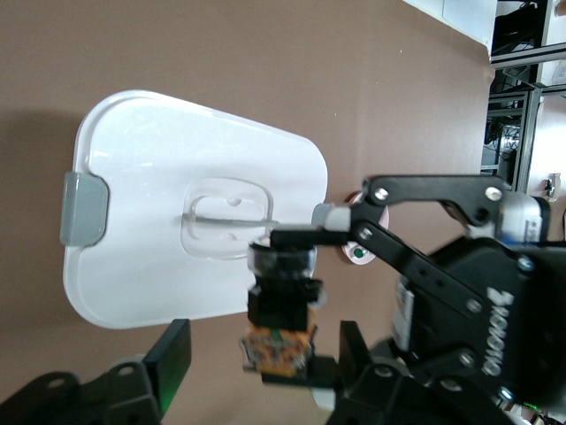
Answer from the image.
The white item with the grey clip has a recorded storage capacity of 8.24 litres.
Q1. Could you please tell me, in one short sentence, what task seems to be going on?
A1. A robot gripper seems to be positioned over a tabletop to handle the objects on it.

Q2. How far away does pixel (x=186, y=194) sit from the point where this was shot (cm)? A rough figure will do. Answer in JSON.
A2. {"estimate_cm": 36}

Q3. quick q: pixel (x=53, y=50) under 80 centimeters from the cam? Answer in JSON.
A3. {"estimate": true}

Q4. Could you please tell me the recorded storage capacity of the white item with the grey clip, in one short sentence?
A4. Its recorded storage capacity is 8.24 litres.

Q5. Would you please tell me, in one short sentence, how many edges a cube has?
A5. A cube has twelve edges.

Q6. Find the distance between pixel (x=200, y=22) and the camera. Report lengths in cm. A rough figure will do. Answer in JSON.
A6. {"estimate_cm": 50}

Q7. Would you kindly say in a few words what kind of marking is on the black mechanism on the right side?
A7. White printed lettering

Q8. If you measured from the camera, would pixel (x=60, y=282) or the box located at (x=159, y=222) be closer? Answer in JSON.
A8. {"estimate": "box located at (x=159, y=222)"}

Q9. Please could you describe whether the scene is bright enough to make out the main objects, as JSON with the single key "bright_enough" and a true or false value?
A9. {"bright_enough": true}

